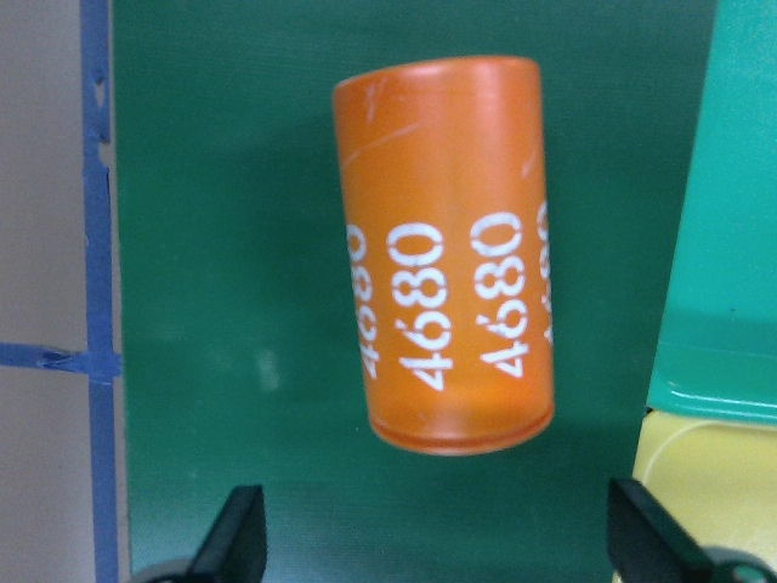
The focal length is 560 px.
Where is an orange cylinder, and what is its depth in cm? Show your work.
Pixel: (441, 152)
Edge pixels: (434, 60), (461, 453)
Apparent span = sqrt((461 - 434)^2 + (453 - 60)^2) = 394 px
Actual span ≈ 8.1 cm
Distance from the camera = focal length * actual span / apparent span = 560 * 8.1 / 394 = 11.5 cm
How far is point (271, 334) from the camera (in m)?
0.156
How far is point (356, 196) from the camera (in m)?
0.122
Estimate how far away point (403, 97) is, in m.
0.111
